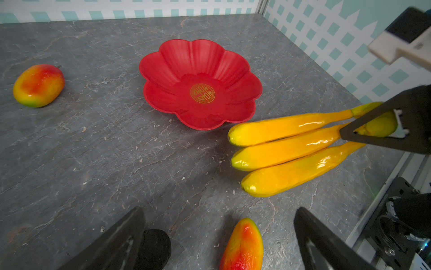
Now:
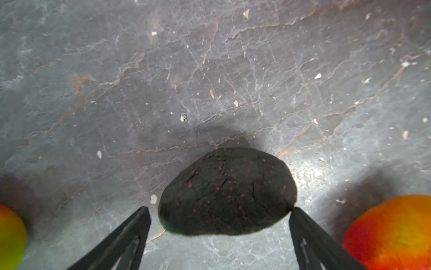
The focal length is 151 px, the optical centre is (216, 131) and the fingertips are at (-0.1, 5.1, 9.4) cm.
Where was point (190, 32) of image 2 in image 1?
[108, 177]
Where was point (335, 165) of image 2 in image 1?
[206, 223]
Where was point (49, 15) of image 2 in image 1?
[3, 193]
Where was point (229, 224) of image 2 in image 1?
out of view
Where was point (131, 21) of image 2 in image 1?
[69, 181]
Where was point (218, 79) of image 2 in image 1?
[127, 197]
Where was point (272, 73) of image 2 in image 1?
[159, 184]
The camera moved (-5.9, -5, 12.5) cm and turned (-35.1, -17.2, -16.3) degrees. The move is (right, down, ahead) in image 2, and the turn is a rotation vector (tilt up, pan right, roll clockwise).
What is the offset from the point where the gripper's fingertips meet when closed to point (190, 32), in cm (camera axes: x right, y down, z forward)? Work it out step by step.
In image 1: (108, 177)
Lens distortion: small, but non-square pixels can throw off triangulation
Depth by eye ≈ 12.3 cm
Right of the camera ≈ -2.2 cm
Down from the camera ≈ -7.5 cm
Offset = (right, down, depth) - fingertips = (-2.2, -7.5, 12.3) - (-0.1, 5.1, 9.4) = (-2.1, -12.6, 2.9) cm
Would closing now pinch that exact spot? no
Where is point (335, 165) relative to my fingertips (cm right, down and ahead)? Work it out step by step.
In image 1: (206, 223)
Lens distortion: small
Without the rotation = (206, 223) rotated by (35.1, 17.2, 16.3) degrees = (241, 123)
Parallax in x = 241 - 335 = -94 px
Pixels from centre = 241 - 216 = 25 px
Depth = (focal length × move right - pixels from centre × move ahead) / parallax = (151 × (-5.9) - 25 × 12.5) / (-94) = (-890.9 - 312.5) / (-94) = -1203.4 / (-94) = 12.8 cm
Right of the camera ≈ 10.0 cm
Down from the camera ≈ 2.7 cm
Offset = (right, down, depth) - fingertips = (10.0, 2.7, 12.8) - (-0.1, 5.1, 9.4) = (10.1, -2.4, 3.4) cm
Would closing now pinch that exact spot? no
